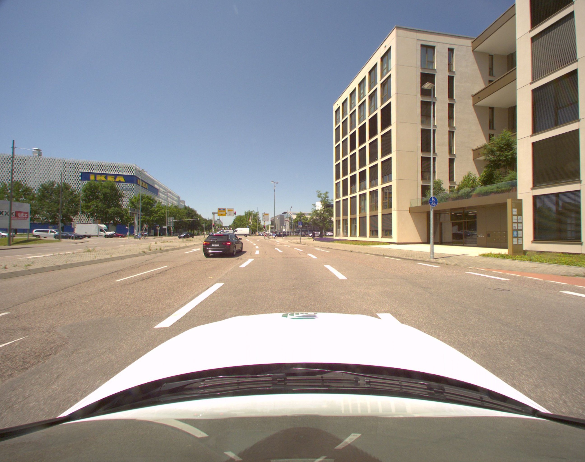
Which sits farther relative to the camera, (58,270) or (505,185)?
(505,185)

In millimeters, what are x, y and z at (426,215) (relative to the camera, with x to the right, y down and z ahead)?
(16036, -1735, 27053)

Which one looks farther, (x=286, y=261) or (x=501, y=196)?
(x=501, y=196)

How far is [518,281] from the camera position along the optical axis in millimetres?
6330

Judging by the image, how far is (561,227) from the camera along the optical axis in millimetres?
13588

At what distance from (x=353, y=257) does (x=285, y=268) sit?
597cm

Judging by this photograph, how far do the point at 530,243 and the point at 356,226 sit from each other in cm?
2220

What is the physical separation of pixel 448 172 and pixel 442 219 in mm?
5923

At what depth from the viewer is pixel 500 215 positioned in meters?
19.8

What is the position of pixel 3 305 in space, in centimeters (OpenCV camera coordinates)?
(-613, 156, 457)

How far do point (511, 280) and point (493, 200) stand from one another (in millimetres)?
15786

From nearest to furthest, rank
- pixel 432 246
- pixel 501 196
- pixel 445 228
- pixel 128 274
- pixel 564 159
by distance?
pixel 128 274 → pixel 564 159 → pixel 501 196 → pixel 432 246 → pixel 445 228

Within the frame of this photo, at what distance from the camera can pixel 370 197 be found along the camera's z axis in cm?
3190

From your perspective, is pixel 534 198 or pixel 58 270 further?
pixel 534 198

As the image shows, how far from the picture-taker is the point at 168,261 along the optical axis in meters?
11.3

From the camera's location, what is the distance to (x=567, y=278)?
7016 mm

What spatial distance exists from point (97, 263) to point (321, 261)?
10579 mm

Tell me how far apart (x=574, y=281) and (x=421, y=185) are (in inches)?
895

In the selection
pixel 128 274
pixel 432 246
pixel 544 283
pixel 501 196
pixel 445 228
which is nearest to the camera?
pixel 544 283

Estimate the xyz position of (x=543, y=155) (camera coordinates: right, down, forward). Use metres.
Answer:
(16.01, -4.73, 14.19)

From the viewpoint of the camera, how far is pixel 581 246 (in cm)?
1253

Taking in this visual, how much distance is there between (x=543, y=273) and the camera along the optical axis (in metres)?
7.97

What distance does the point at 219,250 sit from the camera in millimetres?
12483
